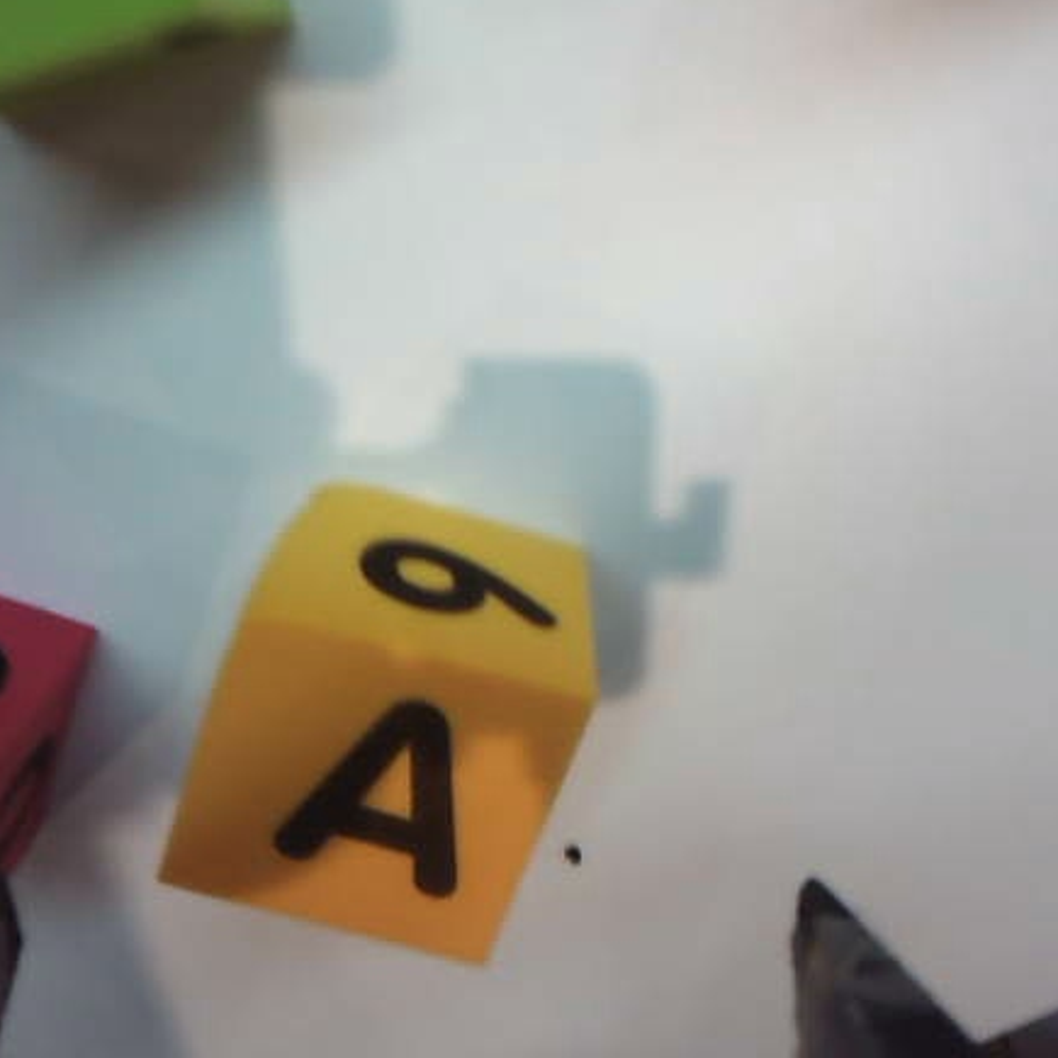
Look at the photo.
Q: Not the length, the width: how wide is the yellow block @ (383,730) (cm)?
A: 4.9 centimeters
